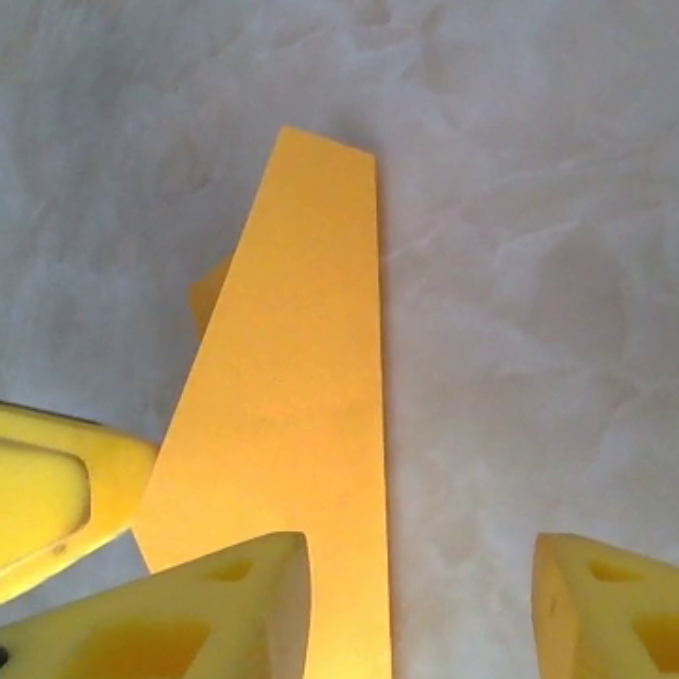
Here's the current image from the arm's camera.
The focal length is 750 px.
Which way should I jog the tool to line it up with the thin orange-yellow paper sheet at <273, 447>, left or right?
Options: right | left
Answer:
left
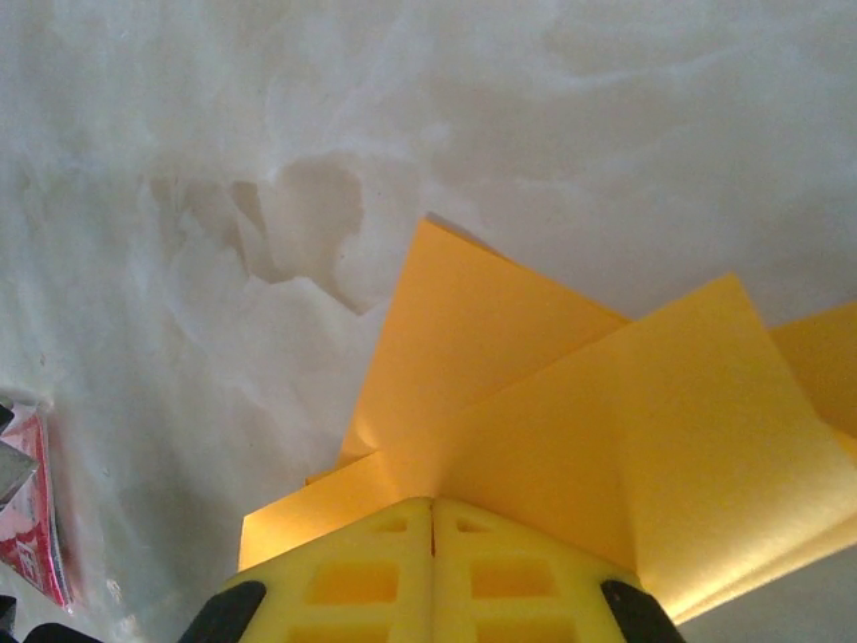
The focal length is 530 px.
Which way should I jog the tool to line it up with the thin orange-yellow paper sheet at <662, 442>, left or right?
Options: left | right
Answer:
right
